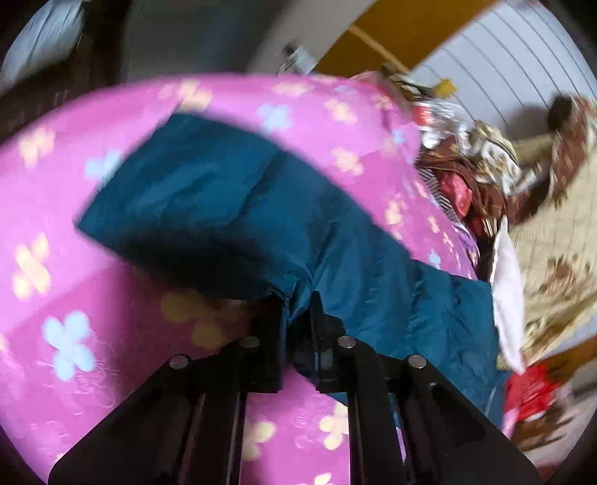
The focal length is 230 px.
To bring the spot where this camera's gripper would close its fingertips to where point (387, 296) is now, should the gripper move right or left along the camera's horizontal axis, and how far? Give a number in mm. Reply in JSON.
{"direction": "right", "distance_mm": 81}

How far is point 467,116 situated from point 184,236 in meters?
0.80

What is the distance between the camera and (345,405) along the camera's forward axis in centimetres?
14.8

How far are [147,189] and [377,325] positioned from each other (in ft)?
0.64

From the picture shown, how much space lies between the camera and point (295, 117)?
0.24m

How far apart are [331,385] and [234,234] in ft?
0.33

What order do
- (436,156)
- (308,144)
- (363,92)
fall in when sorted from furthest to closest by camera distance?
(436,156)
(363,92)
(308,144)

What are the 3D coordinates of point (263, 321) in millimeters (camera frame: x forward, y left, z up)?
(94, 14, -33)

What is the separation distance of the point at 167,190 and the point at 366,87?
49.7cm

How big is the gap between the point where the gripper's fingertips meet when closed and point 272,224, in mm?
52

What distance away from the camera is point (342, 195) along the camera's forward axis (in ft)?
0.69

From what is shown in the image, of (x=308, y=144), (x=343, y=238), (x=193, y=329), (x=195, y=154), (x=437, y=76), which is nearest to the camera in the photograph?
(x=193, y=329)

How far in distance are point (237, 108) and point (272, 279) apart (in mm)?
183

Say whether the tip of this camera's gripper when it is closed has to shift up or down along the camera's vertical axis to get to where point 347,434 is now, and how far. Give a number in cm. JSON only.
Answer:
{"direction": "down", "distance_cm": 12.1}

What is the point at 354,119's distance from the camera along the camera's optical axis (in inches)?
11.74

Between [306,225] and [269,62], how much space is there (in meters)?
1.32

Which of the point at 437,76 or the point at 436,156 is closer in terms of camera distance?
the point at 436,156

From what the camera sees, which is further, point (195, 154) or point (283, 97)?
point (283, 97)

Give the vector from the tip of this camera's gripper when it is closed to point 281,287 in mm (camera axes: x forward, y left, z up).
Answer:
(-9, 7, 11)

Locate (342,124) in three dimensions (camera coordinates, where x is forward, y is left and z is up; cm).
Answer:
(27.5, -6.3, 16.1)

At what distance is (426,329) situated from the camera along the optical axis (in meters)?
0.19

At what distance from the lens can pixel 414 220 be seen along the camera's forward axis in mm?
328

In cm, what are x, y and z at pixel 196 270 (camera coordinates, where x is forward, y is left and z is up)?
(12.4, 5.7, -1.5)

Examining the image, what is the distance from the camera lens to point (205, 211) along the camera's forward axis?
0.442 ft

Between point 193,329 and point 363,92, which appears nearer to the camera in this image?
point 193,329

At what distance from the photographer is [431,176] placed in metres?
0.54

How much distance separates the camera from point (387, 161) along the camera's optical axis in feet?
1.09
